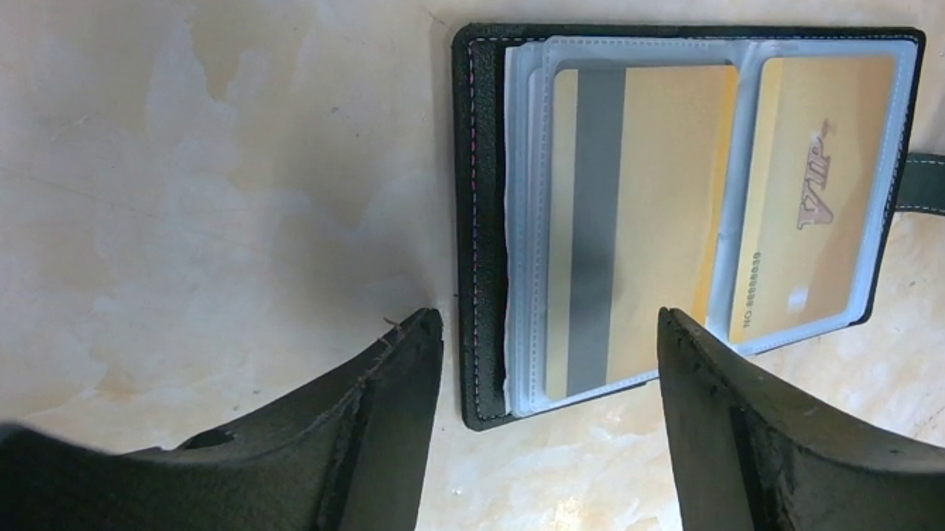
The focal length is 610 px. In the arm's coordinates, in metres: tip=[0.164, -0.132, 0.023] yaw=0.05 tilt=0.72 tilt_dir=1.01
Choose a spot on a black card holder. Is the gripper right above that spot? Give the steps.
Black card holder: pixel (485, 40)
Where the gripper would land: (538, 313)
Gap right in the picture: about -0.013 m
Gap up in the picture: about 0.065 m
Picture right, in the arm's axes = (cos(yaw), sin(yaw)) = (cos(0.05), sin(0.05)) = (0.999, 0.050)
Picture up, in the arm's axes = (-sin(yaw), cos(yaw)) = (-0.050, 0.999)
Move = gap right * picture right + gap up * picture up = -0.013 * (0.999, 0.050) + 0.065 * (-0.050, 0.999) = (-0.016, 0.064) m
Target = tip + move = (0.164, -0.132) + (-0.016, 0.064) = (0.148, -0.068) m
Distance to move = sqrt((-0.016)^2 + 0.064^2) = 0.066 m
Lined up (within 0.02 m)? 0.066 >= 0.02, so no
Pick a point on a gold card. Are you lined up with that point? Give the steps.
Gold card: pixel (825, 93)
Where the gripper would land: (538, 313)
Gap right in the picture: about 0.092 m
Gap up in the picture: about 0.051 m
Picture right, in the arm's axes = (cos(yaw), sin(yaw)) = (cos(0.05), sin(0.05)) = (0.999, 0.050)
Picture up, in the arm's axes = (-sin(yaw), cos(yaw)) = (-0.050, 0.999)
Move = gap right * picture right + gap up * picture up = 0.092 * (0.999, 0.050) + 0.051 * (-0.050, 0.999) = (0.089, 0.056) m
Target = tip + move = (0.164, -0.132) + (0.089, 0.056) = (0.253, -0.076) m
Distance to move = sqrt(0.089^2 + 0.056^2) = 0.105 m
Lined up (within 0.02 m)? 0.105 >= 0.02, so no
